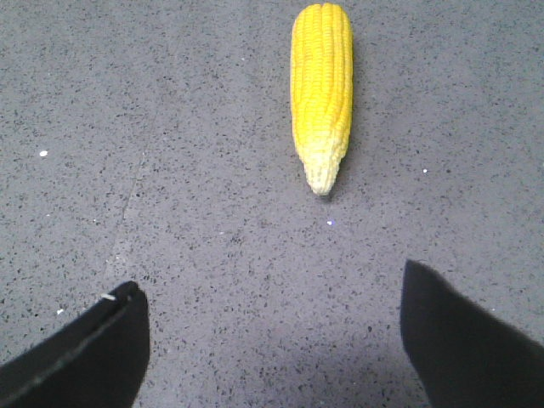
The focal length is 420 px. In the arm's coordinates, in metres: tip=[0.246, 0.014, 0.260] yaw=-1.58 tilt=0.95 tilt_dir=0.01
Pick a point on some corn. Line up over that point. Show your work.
Corn: at (321, 46)
Spot straight below the gripper: (288, 397)
Error right in the image ≈ 0.035 m
Error up in the image ≈ 0.242 m
Image right, in the arm's axes = (cos(yaw), sin(yaw)) = (cos(-1.58), sin(-1.58)) = (-0.009, -1.000)
Image up, in the arm's axes = (-sin(yaw), cos(yaw)) = (1.000, -0.009)
Move = error right · image right + error up · image up = 0.035 · (-0.009, -1.000) + 0.242 · (1.000, -0.009) = (0.242, -0.037) m
Target = tip + move = (0.246, 0.014) + (0.242, -0.037) = (0.488, -0.023) m
Length of the move = √(0.242² + (-0.037)²) = 0.245 m
Lined up before the move (within 0.02 m)? 0.245 ≥ 0.02, so no
